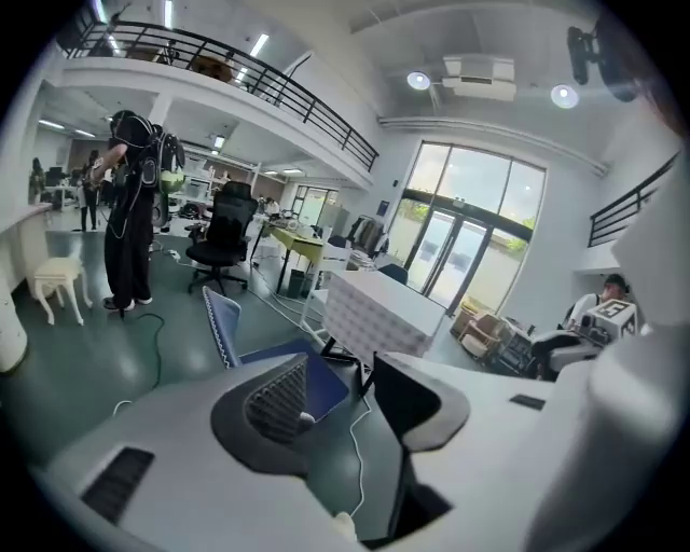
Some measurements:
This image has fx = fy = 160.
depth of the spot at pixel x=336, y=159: 3.60 meters
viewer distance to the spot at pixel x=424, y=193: 3.92 meters
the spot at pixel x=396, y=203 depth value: 4.28 meters
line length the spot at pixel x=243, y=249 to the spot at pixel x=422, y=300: 1.74 meters
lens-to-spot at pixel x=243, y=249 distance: 1.51 meters
